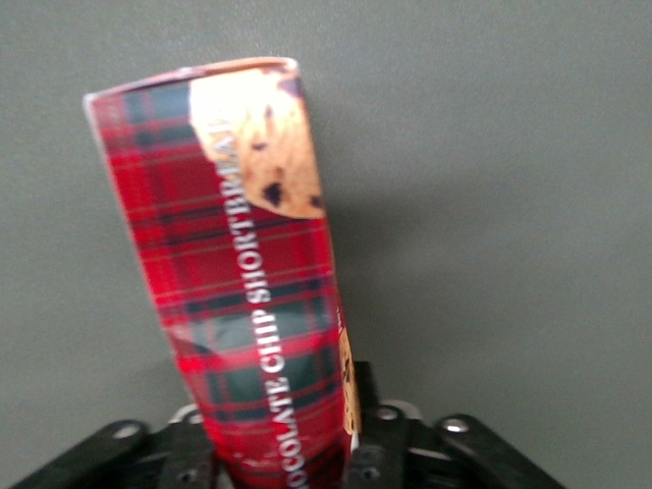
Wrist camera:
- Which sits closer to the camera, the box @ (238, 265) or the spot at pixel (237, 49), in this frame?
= box @ (238, 265)
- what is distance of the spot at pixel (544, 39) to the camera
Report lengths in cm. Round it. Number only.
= 15
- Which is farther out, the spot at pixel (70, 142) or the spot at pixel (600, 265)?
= spot at pixel (600, 265)
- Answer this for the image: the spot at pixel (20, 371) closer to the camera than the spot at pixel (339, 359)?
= Nope
